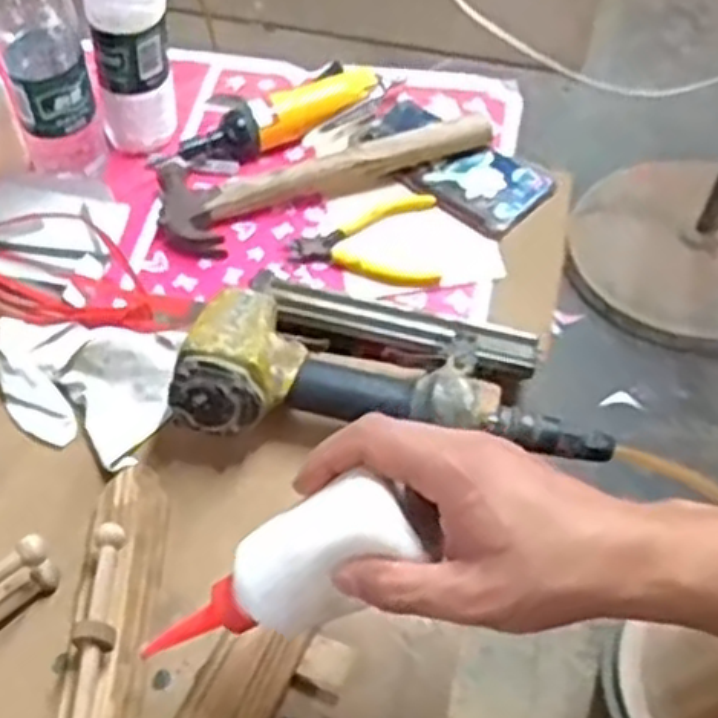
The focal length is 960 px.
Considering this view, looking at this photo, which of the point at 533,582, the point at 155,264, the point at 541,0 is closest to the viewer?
the point at 533,582

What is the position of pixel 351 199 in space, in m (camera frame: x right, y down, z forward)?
(-0.009, -0.125, 0.807)

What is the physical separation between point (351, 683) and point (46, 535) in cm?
21.5

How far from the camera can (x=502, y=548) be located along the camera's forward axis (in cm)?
41.1

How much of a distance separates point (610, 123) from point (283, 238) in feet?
3.559

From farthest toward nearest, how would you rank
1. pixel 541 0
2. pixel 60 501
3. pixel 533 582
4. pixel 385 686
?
pixel 541 0, pixel 60 501, pixel 385 686, pixel 533 582

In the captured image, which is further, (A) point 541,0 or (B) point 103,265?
(A) point 541,0

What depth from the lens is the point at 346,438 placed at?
0.441m

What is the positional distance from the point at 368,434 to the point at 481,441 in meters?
0.049

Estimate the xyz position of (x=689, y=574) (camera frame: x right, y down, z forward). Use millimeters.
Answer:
(135, 91, 415)

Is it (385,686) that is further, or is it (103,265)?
(103,265)

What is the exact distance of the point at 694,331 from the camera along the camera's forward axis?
1.489m

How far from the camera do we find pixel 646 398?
4.699 ft

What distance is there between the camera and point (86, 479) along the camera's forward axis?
615mm

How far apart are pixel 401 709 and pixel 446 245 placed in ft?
1.216

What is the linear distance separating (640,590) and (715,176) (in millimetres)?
1196

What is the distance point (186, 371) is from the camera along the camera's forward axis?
1.934ft

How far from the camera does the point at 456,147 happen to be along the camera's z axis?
821mm

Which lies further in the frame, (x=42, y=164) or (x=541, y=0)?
(x=541, y=0)

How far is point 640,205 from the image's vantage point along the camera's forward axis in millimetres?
1594

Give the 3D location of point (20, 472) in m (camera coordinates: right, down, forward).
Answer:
(-0.226, 0.075, 0.620)

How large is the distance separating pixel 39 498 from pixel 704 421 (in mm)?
1048

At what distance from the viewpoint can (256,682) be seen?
0.523 metres
